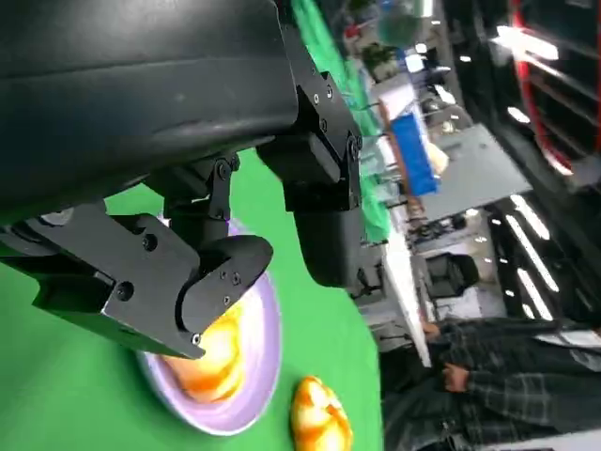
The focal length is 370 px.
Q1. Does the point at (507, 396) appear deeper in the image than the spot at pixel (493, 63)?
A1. No

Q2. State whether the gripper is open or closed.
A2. The gripper is open, with a gap between its fingers.

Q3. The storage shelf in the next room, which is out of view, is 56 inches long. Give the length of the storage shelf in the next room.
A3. The storage shelf in the next room is 56 inches long.

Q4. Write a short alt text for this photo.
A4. A black robot gripper hovers above a table with bread-like items, one of them in a round dish.

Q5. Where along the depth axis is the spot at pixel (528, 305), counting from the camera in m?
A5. Approximately 4.147 meters

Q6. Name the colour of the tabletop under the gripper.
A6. Bright green

